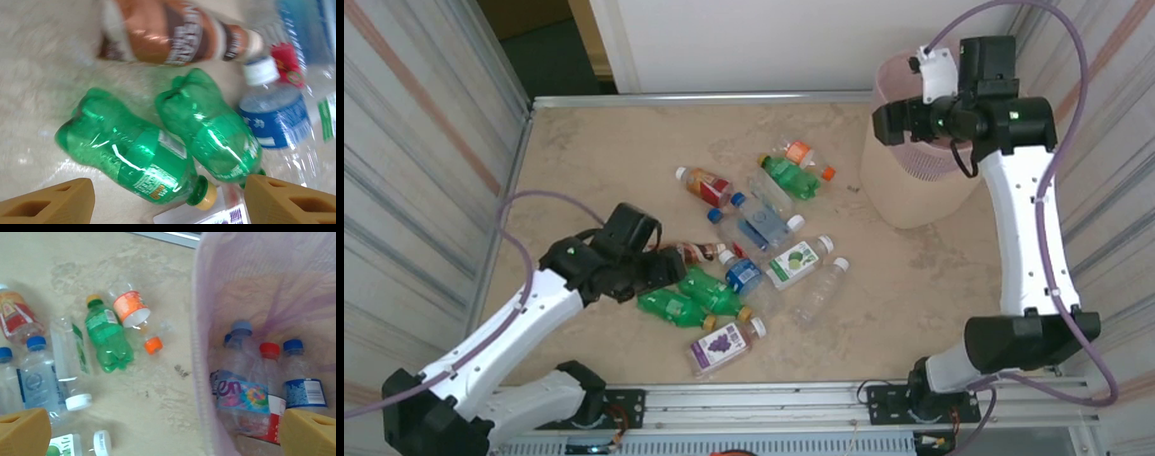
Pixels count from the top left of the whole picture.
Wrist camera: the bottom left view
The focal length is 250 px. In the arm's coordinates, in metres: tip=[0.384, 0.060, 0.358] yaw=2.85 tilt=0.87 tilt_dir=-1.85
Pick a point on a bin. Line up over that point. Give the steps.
Bin: at (205, 339)
Spot straight below the gripper: (168, 432)
Offset right in the image ~ 0.026 m
Offset up in the image ~ 0.053 m
Image right, in the arm's axes = (cos(yaw), sin(yaw)) = (cos(2.85), sin(2.85)) = (-0.958, 0.287)
Image up, in the arm's axes = (-sin(yaw), cos(yaw)) = (-0.287, -0.958)
Move = offset right * image right + offset up * image up = 0.026 * (-0.958, 0.287) + 0.053 * (-0.287, -0.958) = (-0.040, -0.043) m
Goal = tip + move = (0.384, 0.060) + (-0.040, -0.043) = (0.344, 0.017) m
Distance to move = sqrt((-0.040)**2 + (-0.043)**2) = 0.059 m
Lined up before the move (within 0.02 m)? 0.059 >= 0.02, so no
